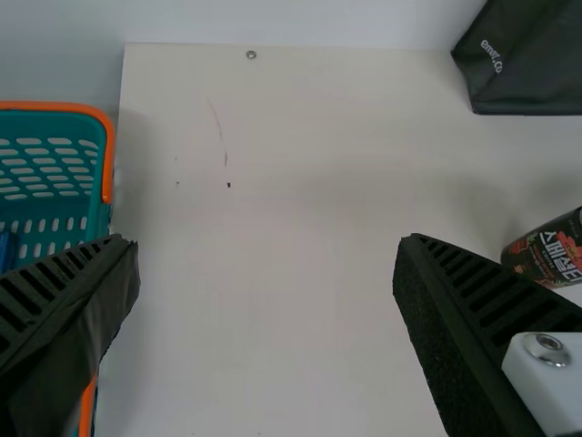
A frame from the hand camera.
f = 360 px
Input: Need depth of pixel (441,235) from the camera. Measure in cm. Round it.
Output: 43 centimeters
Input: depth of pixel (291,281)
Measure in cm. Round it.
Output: 38 centimeters
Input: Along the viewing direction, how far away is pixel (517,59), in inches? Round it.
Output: 18 inches
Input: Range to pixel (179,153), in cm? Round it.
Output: 42 centimeters
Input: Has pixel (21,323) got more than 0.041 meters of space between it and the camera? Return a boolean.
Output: true
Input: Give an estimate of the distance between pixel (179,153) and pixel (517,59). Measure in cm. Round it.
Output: 44 centimeters
